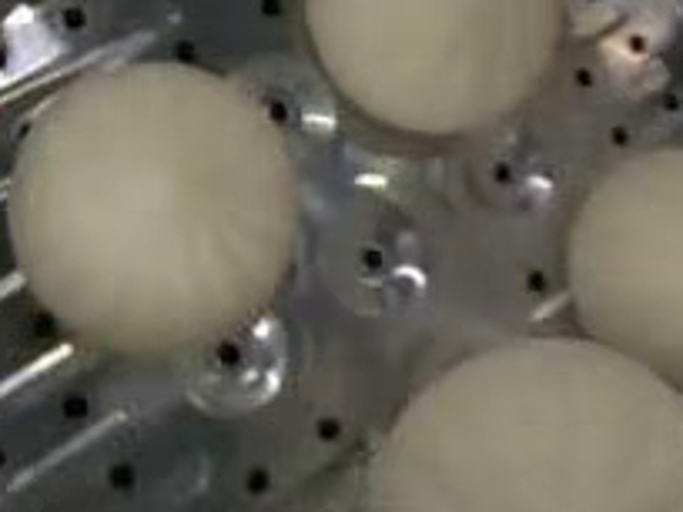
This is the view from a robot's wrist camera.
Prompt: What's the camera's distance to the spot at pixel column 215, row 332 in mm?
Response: 292 mm

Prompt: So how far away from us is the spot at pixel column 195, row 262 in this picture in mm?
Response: 277 mm

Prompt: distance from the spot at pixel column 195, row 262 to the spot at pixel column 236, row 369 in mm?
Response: 52 mm

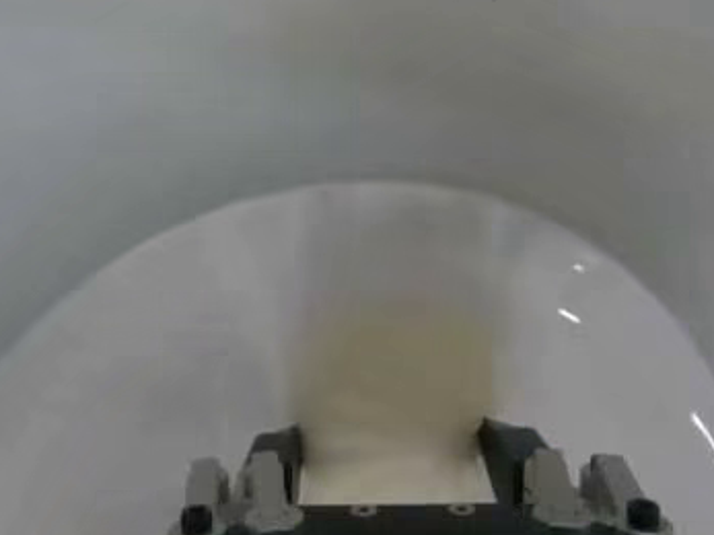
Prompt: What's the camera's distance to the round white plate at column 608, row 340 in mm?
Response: 262 mm

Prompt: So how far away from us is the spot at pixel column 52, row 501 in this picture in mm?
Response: 224 mm

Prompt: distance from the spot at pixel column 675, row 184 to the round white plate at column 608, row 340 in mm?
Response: 78 mm

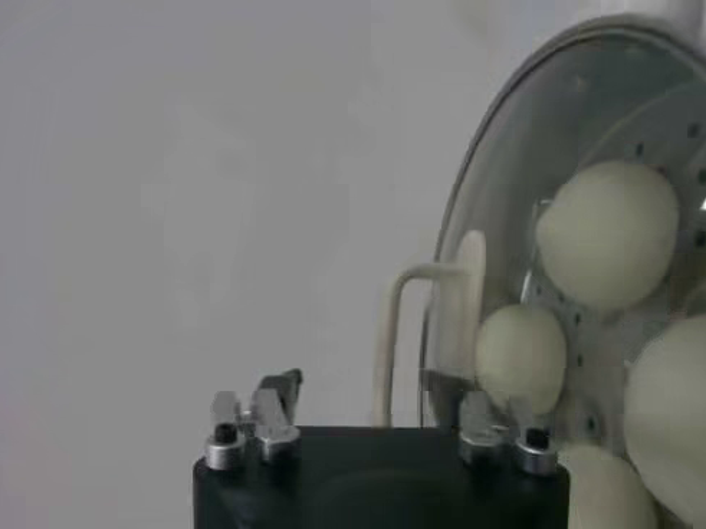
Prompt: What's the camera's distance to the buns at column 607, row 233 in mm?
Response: 238 mm

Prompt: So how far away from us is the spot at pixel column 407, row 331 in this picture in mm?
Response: 581 mm

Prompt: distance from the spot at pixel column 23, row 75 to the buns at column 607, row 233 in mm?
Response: 649 mm

